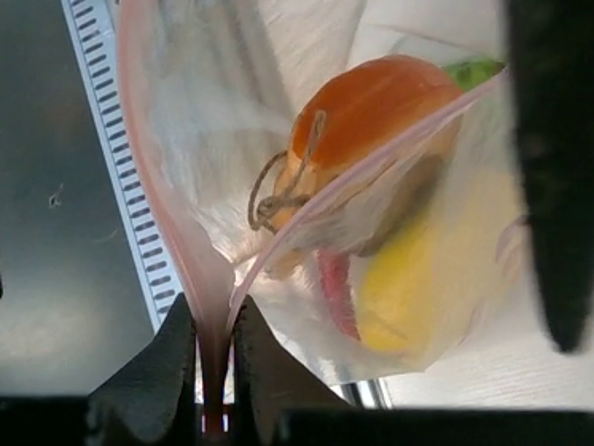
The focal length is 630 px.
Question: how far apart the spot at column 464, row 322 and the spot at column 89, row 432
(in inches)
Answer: 16 inches.

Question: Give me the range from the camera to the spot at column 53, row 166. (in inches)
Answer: 20 inches.

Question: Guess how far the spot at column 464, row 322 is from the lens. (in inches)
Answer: 17 inches.

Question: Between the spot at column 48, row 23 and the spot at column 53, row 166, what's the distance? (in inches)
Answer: 5 inches.

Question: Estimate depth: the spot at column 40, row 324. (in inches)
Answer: 20 inches.

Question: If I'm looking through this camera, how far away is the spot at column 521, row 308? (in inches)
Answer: 17 inches.

